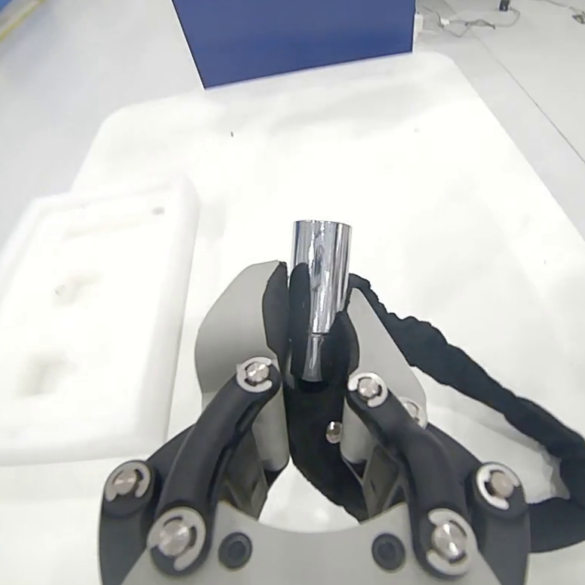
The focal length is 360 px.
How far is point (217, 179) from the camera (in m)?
0.470
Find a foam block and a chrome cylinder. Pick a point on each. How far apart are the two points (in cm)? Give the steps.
Foam block: pixel (66, 351), depth ~ 31.0 cm
Chrome cylinder: pixel (323, 244), depth ~ 11.8 cm
Offset in the image plane ~ 23.3 cm
Depth offset = 31.0 - 11.8 = 19.2 cm
Straight-line distance = sqrt(offset in the image plane**2 + depth offset**2) = sqrt(23.3**2 + 19.2**2) = 30.2 cm
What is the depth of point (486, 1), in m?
2.159
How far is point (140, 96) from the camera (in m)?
2.002
